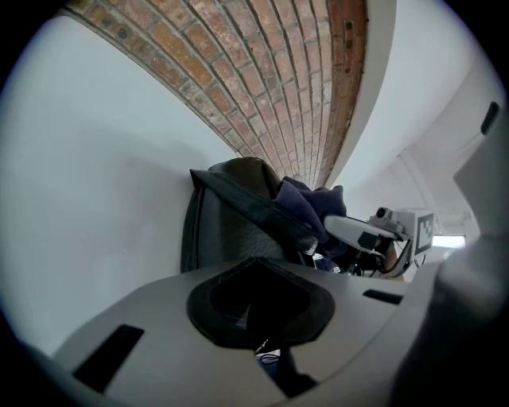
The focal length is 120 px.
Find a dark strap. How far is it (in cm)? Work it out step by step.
Pixel: (274, 221)
Edge pixels: (247, 218), (262, 196)
Size in pixels = √((262 − 247)² + (218 − 196)²) = 27 px
Actual size ≈ 3.2 cm
Distance = focal length × actual size / size in pixels = 120 × 3.2 / 27 = 14.2 cm
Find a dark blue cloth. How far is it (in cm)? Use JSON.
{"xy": [308, 205], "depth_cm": 13.6}
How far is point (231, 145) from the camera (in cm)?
52.9
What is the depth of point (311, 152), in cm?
78.9
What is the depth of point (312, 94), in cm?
37.8
